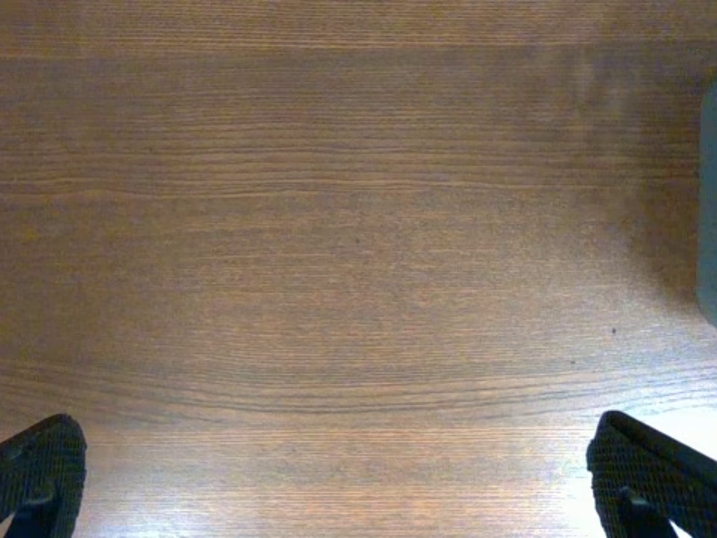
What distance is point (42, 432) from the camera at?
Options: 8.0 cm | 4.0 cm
8.0 cm

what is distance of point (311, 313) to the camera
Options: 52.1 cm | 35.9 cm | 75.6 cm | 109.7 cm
35.9 cm

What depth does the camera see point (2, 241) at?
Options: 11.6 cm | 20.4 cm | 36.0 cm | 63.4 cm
36.0 cm

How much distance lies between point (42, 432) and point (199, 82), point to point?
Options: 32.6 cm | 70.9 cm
32.6 cm

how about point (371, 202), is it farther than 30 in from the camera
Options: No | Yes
No

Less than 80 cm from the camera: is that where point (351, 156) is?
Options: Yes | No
Yes

